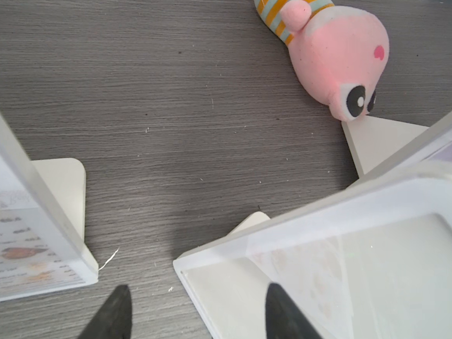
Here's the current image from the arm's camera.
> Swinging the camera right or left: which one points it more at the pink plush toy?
Right
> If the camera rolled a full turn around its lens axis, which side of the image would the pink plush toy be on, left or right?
Right
